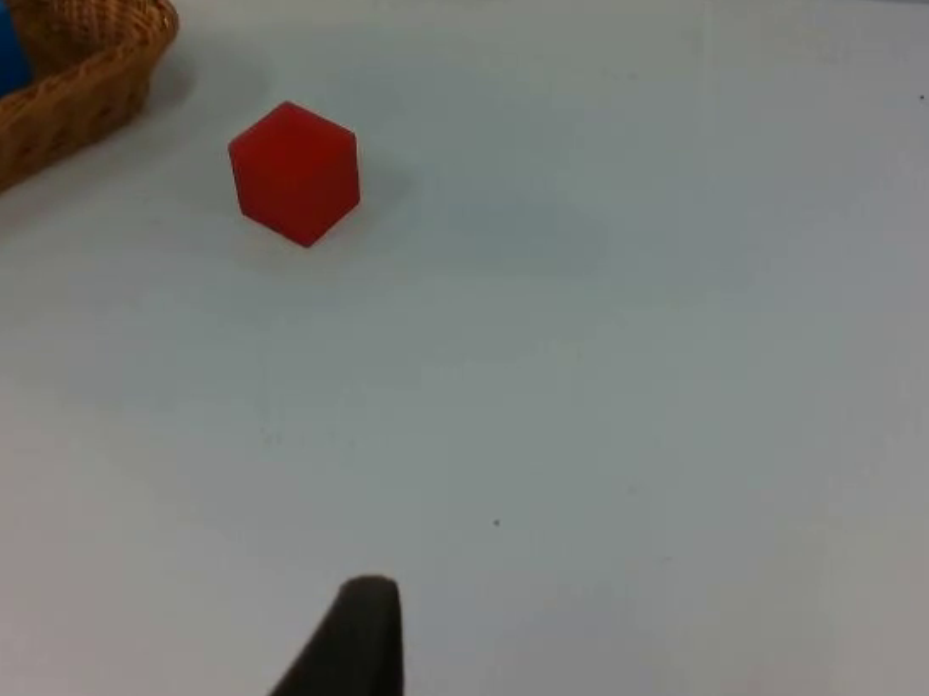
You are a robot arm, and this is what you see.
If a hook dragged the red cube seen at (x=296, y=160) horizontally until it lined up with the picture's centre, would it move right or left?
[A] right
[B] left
A
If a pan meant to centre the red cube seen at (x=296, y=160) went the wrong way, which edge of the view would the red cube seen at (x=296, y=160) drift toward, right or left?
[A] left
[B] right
A
